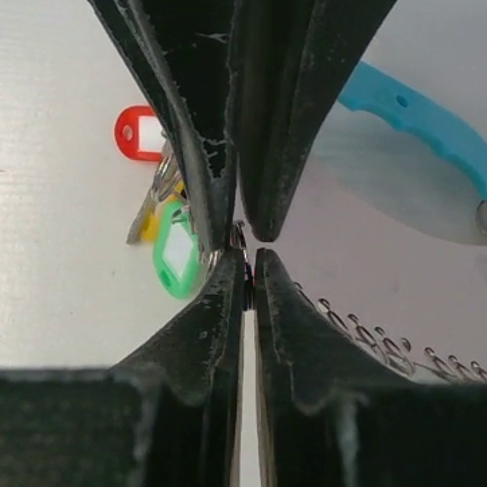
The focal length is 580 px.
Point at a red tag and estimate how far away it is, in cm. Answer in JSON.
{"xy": [139, 131], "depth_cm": 24.1}
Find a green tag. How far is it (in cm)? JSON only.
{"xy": [178, 245], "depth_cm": 21.7}
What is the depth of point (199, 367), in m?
0.08
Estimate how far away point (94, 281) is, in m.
0.23
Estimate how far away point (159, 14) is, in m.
0.08
